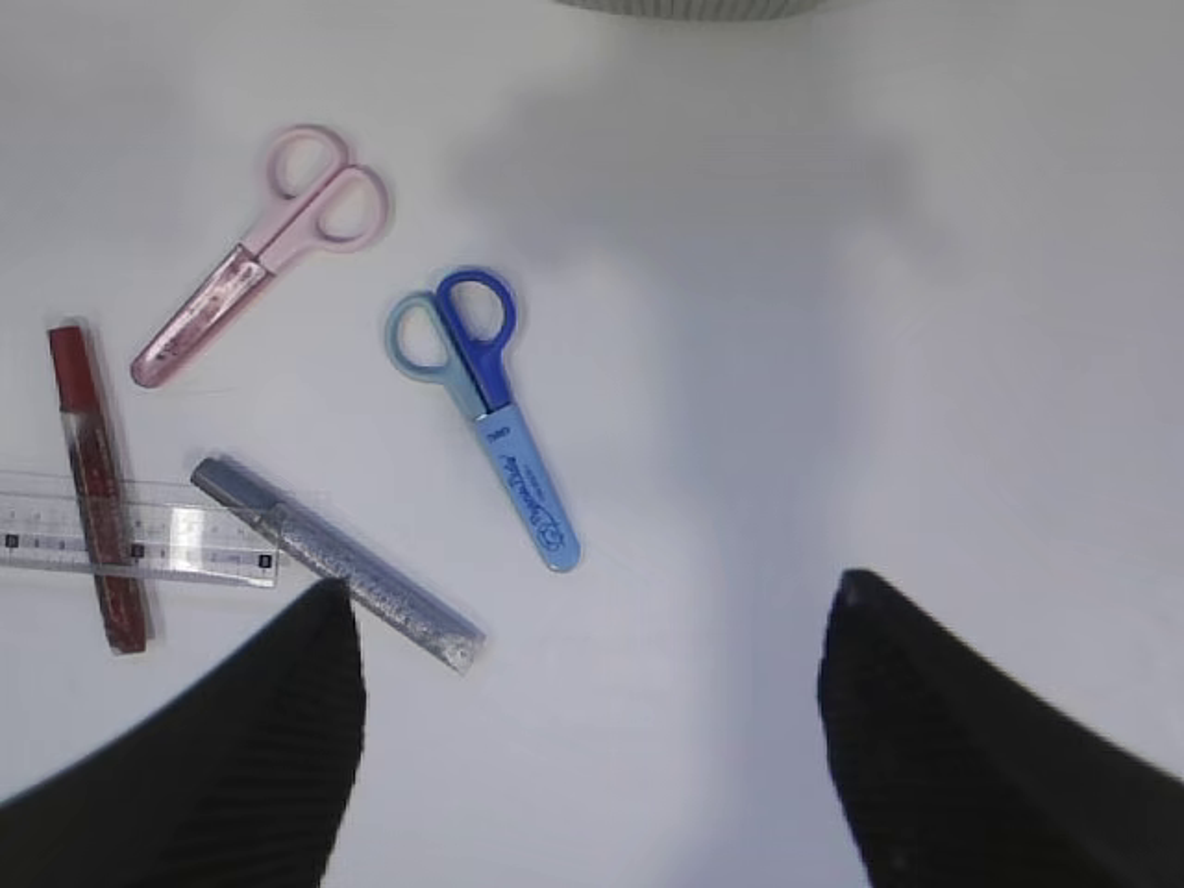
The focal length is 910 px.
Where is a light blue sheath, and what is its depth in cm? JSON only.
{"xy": [504, 433], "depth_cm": 35.0}
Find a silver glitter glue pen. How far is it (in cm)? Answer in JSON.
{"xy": [272, 517], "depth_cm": 35.3}
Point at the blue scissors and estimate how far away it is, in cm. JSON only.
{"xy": [470, 370], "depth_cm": 35.1}
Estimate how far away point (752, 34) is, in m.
0.35
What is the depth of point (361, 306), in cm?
35.8
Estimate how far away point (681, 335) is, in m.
0.35
